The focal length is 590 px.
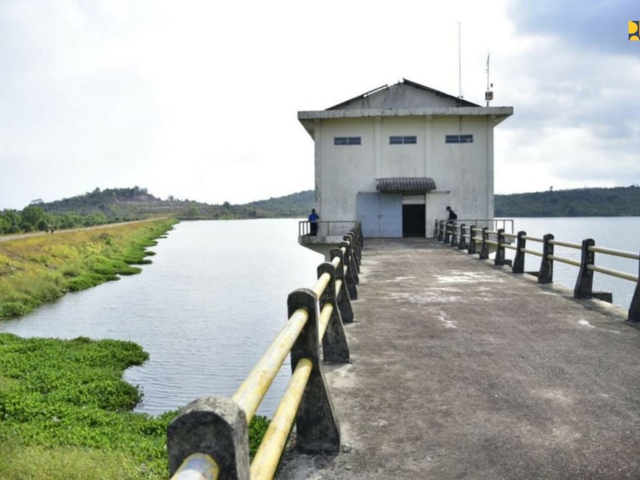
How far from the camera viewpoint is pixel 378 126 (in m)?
28.2

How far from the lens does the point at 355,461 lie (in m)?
3.73

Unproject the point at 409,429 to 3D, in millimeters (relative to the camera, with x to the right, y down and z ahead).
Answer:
(639, 1355, 4190)

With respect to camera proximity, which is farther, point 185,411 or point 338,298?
point 338,298

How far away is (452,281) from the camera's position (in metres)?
12.4

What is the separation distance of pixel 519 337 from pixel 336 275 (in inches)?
92.1

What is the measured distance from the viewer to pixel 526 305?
30.9ft

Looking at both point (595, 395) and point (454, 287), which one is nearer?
point (595, 395)

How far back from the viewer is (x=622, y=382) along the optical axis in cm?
523

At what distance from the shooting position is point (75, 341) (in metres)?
16.2

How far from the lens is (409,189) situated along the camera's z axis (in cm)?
2711

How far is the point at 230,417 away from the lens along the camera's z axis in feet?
6.62

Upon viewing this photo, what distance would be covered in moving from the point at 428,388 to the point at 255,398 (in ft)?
9.65

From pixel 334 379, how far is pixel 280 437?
250 cm

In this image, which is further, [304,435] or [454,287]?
[454,287]

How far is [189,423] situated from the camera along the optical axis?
2.01 meters

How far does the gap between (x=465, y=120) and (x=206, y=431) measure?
27.9m

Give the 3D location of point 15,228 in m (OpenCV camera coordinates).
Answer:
(-37.73, -1.38, 73.61)

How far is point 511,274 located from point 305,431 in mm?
11035

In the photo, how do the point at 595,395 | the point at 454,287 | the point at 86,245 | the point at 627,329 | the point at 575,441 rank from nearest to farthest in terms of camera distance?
the point at 575,441
the point at 595,395
the point at 627,329
the point at 454,287
the point at 86,245

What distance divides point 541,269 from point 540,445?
8835mm

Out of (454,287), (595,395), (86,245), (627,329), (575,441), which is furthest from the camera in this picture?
(86,245)

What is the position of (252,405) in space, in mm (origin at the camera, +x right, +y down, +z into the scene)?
(-275, 678, 2419)
